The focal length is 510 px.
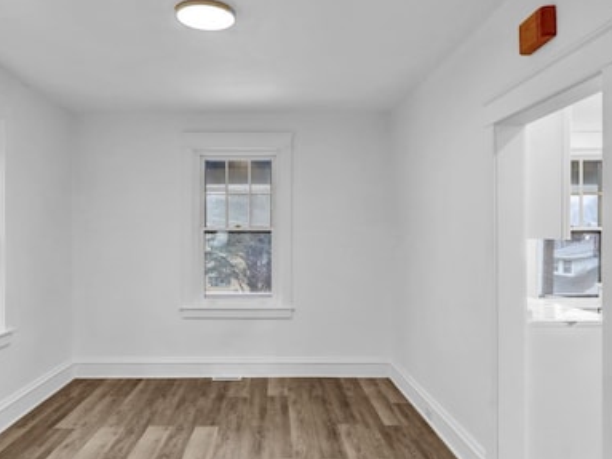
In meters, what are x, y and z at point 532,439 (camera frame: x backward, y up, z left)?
(-2.85, -1.16, -1.25)

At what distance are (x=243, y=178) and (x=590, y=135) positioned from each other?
3.06m

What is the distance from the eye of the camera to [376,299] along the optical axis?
4982 mm

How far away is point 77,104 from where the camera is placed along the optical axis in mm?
4501

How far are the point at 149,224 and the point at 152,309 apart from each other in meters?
0.83

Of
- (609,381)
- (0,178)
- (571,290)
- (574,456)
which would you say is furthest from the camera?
(571,290)

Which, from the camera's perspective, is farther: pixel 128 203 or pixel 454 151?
pixel 128 203

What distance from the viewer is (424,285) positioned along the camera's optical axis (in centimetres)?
403

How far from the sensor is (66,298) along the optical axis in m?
4.63

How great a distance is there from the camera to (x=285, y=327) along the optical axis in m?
4.92

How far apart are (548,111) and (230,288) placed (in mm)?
3385

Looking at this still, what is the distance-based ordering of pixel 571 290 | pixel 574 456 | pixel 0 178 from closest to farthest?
pixel 574 456, pixel 0 178, pixel 571 290

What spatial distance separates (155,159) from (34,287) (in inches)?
64.0

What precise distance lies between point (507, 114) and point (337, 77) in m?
1.59

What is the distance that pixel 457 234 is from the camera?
10.9ft

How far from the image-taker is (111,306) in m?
4.80

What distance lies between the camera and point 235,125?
4.91 m

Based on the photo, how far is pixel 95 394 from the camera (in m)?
4.26

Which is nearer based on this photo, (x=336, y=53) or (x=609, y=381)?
(x=609, y=381)

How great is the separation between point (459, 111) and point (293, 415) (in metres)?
2.48

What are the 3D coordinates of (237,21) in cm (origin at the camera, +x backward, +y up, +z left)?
(-284, 116, 39)

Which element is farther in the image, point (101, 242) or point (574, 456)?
point (101, 242)

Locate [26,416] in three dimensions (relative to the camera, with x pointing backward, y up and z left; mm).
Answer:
(-3685, -1422, 2128)
